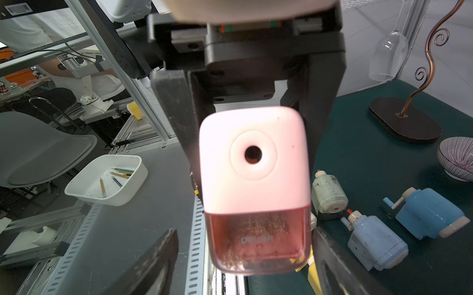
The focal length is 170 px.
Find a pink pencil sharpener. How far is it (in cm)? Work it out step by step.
Pixel: (252, 158)
Edge pixels: (202, 195), (310, 187)
Size in the image = sqrt((310 - 202)**2 + (195 - 187)**2) = 108 px
Physical size ~ 5.1 cm
Depth = focal length * physical size / size in the image = 170 * 5.1 / 108 = 8.0 cm
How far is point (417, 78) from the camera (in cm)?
63.1
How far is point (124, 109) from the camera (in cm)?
106.8
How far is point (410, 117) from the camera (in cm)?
54.1
